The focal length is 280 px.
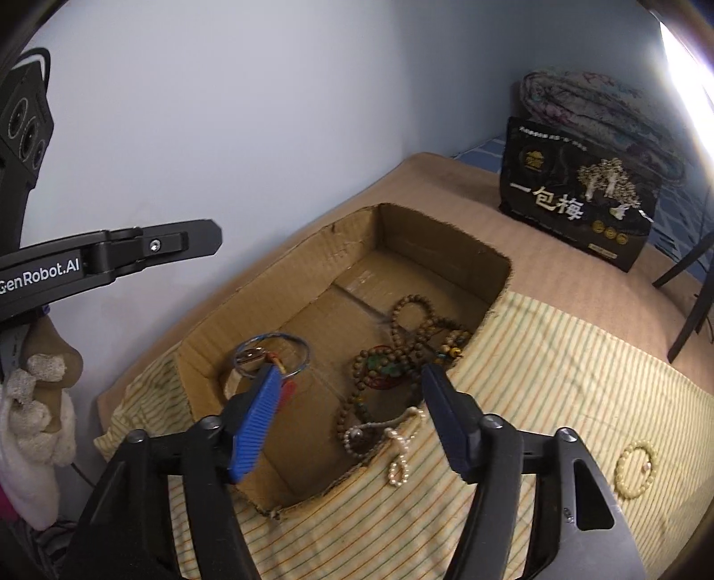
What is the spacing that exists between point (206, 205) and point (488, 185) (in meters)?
0.440

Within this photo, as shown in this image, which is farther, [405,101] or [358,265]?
[405,101]

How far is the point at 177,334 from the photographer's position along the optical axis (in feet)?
0.987

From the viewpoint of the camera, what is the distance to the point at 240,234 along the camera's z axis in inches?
13.84

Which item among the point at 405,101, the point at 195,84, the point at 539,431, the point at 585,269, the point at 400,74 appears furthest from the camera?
the point at 405,101

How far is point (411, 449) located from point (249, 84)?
420 millimetres

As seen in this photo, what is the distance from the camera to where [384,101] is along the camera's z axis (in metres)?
0.392

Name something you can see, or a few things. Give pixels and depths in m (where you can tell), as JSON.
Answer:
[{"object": "pale bead bracelet", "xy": [636, 469]}, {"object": "striped cloth", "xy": [558, 379], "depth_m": 0.179}, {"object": "cardboard box", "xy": [268, 286], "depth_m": 0.248}, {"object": "pearl strand", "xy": [394, 436]}, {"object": "metal bangle", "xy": [272, 357]}]

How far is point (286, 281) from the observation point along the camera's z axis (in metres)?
0.259

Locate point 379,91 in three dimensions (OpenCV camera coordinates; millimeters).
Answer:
(48, -352, 372)

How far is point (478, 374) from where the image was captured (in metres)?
0.204

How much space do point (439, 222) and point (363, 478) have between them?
225mm

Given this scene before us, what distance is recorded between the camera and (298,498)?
0.520ft

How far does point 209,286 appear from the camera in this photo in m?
0.350

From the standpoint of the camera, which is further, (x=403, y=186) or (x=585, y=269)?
(x=403, y=186)

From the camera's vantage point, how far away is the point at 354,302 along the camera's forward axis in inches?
10.72

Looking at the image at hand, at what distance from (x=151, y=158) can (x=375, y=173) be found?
1.211 ft

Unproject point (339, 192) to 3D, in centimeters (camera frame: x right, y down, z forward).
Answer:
(-2.0, -17.2, 43.1)
